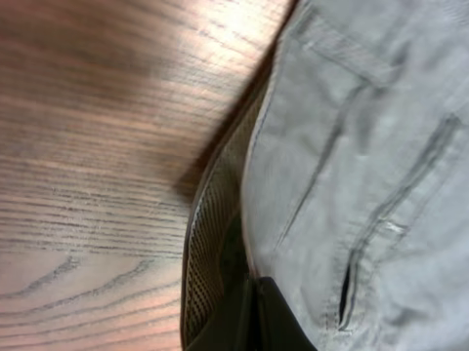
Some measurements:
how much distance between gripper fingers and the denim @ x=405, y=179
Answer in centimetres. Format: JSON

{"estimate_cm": 12.3}

